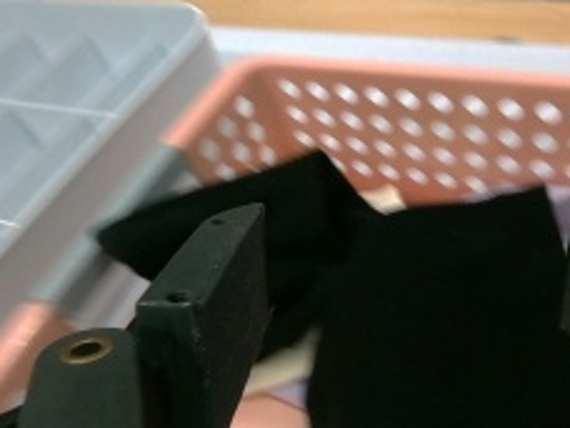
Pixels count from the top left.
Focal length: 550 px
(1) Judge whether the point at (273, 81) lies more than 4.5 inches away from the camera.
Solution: Yes.
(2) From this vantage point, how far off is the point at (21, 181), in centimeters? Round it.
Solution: 31 centimeters.
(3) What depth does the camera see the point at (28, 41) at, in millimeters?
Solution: 427 millimeters.
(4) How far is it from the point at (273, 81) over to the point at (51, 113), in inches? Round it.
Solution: 6 inches.
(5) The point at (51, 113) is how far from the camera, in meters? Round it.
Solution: 0.34 meters.
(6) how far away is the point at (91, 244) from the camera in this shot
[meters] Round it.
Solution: 0.21 meters.
